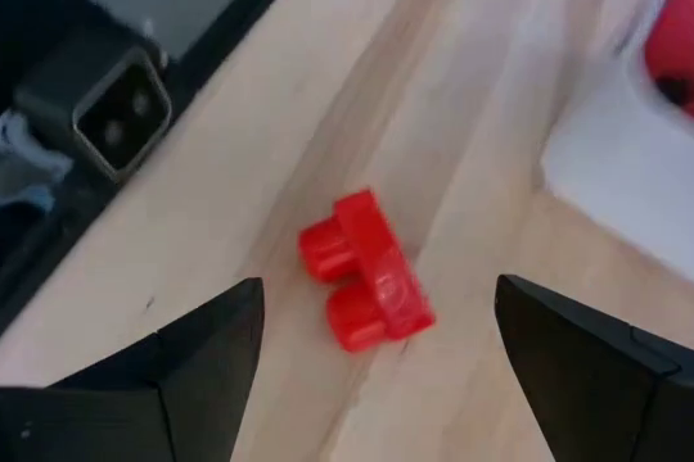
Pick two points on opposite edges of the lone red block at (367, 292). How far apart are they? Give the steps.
Actual size ≈ 5.6 cm
Edges: (330, 217), (391, 339)
Size in the image = √((391 − 330)² + (339 − 217)²) = 136 px
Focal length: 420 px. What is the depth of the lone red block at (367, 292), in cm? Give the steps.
Distance = focal length × actual size ÷ size in the image = 420 × 5.6 ÷ 136 = 17.3 cm
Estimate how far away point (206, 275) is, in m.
0.187
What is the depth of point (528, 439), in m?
0.183
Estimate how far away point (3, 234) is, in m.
0.178
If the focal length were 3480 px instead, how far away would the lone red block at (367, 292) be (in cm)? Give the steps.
Distance = focal length × actual size ÷ size in the image = 3480 × 5.6 ÷ 136 = 143.3 cm
